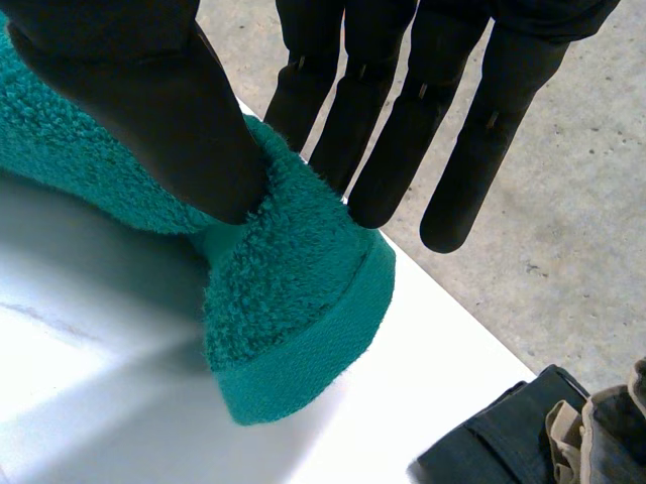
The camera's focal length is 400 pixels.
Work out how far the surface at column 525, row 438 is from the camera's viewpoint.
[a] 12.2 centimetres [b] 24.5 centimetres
b
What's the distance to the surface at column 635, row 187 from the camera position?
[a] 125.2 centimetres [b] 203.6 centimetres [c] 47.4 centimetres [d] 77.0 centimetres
c
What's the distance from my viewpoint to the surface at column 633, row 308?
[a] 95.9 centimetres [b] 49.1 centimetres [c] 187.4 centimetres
b
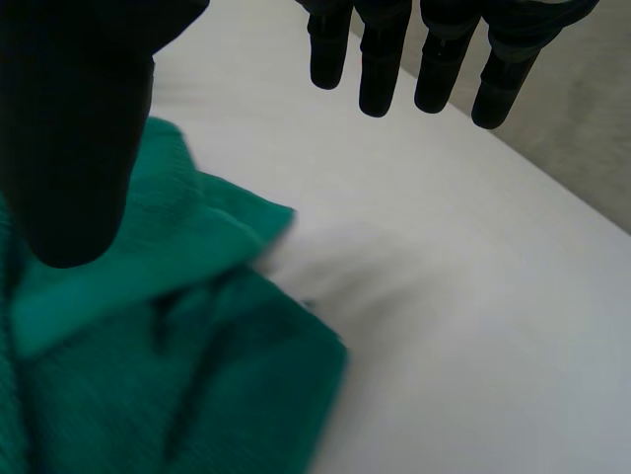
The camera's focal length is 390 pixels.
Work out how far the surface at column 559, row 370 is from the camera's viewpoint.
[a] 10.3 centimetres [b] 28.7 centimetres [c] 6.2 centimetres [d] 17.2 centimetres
b
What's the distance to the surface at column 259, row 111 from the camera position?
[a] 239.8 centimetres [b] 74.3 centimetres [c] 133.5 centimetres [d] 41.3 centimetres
d
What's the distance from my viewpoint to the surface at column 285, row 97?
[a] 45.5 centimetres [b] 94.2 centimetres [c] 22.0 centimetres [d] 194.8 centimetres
a
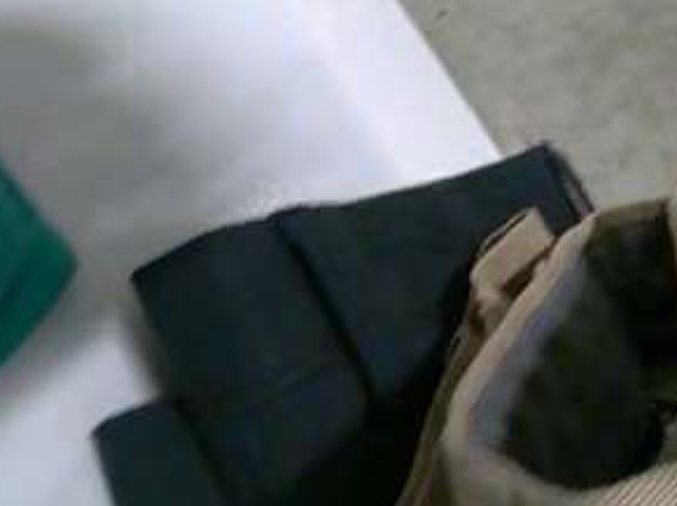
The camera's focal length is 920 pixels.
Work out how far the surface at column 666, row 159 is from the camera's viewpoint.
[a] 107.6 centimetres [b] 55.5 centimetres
b
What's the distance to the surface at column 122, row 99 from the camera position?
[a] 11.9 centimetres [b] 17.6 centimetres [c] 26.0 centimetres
c
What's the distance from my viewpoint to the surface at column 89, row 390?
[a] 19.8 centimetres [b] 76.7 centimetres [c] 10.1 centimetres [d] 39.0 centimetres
a
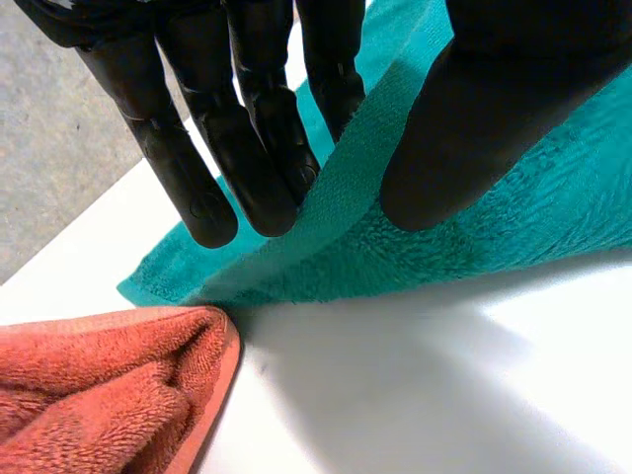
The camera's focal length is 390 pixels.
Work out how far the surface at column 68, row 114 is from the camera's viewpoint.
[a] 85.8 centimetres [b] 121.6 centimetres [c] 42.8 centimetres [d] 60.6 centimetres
d
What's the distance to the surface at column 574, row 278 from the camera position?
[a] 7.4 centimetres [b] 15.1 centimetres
b
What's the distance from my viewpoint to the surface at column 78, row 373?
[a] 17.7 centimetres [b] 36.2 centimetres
a
